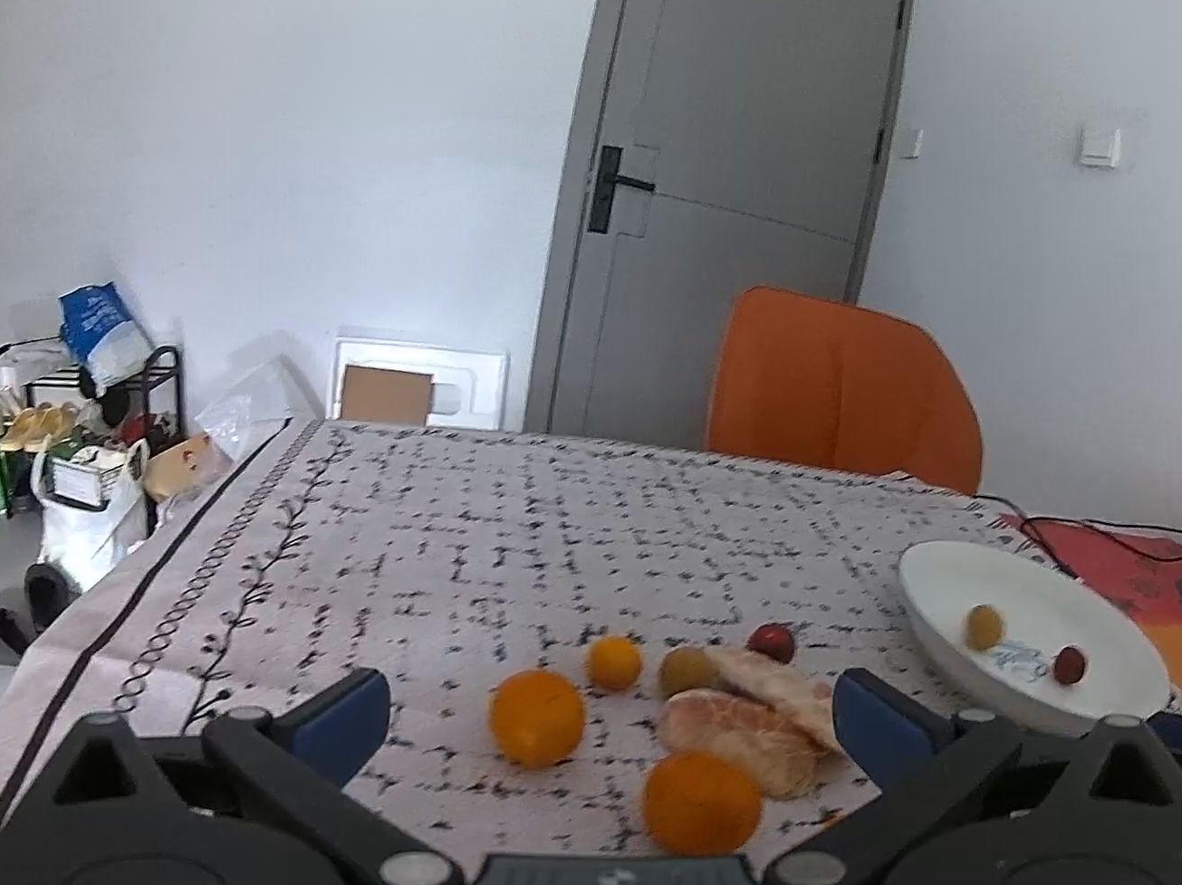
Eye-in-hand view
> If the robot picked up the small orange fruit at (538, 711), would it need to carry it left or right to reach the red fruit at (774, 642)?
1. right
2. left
1
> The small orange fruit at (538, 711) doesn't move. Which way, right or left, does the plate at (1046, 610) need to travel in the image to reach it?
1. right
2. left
2
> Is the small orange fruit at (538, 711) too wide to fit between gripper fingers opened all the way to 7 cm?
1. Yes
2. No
2
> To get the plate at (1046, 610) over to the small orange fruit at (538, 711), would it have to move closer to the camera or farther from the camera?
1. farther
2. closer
2
